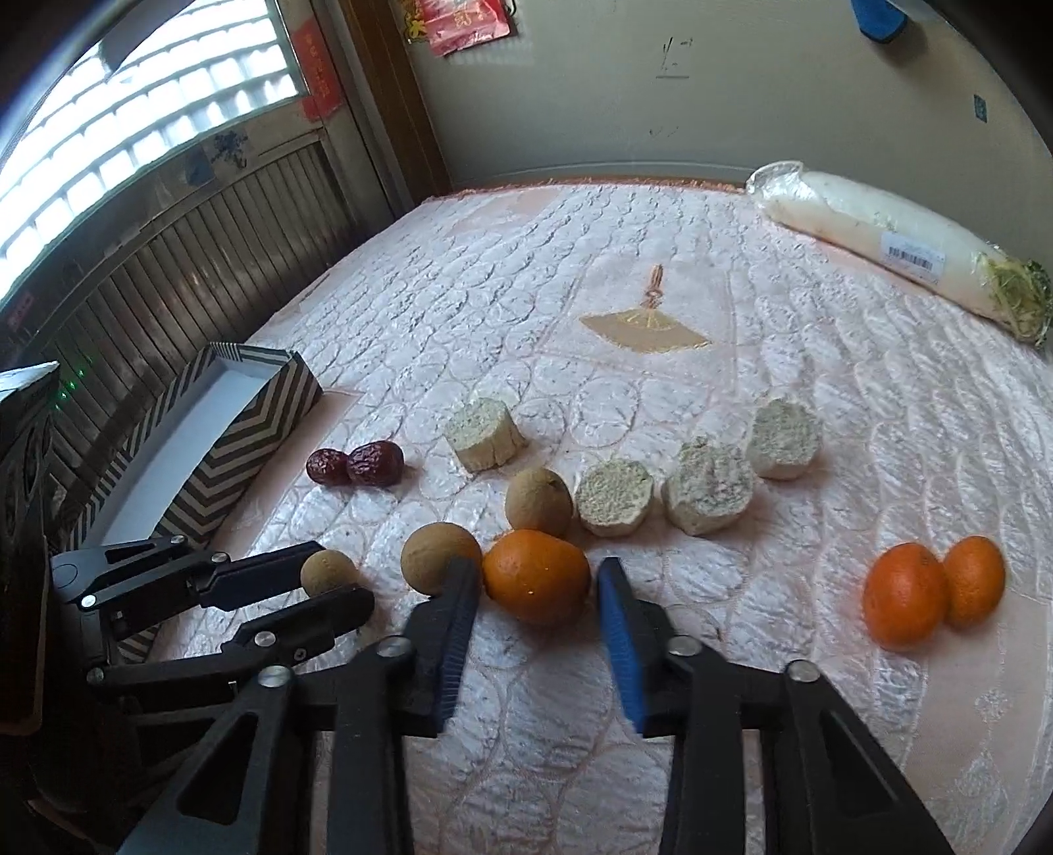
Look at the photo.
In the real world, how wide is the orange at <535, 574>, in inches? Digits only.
1.3

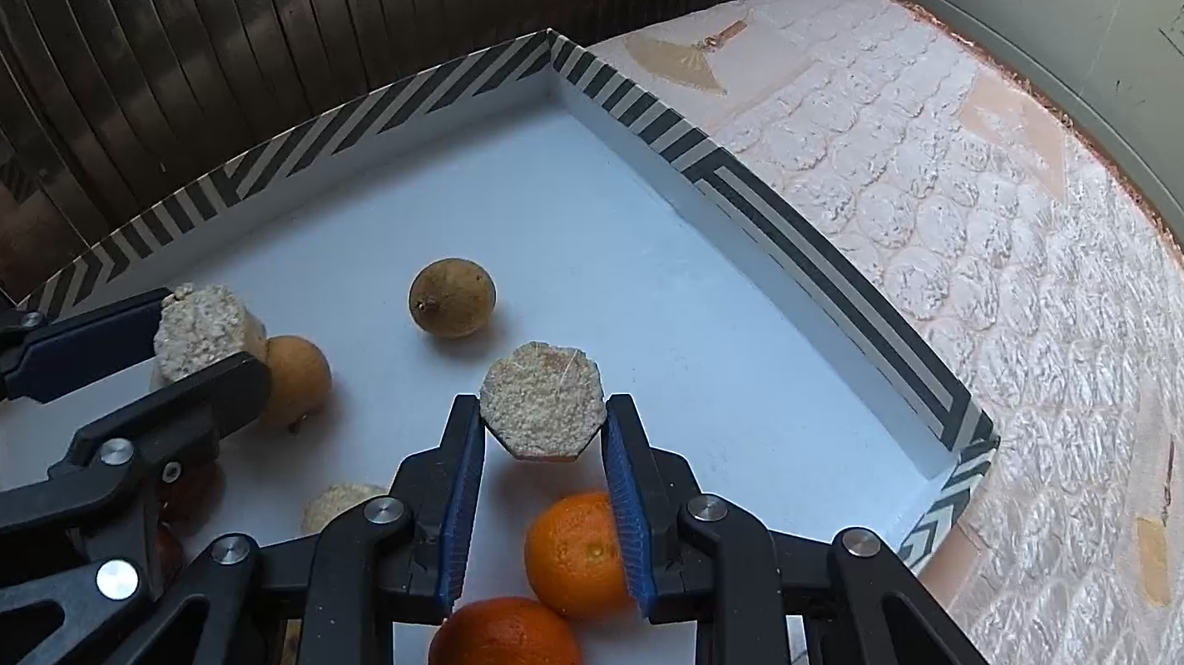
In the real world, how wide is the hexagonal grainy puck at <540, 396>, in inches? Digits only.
1.1

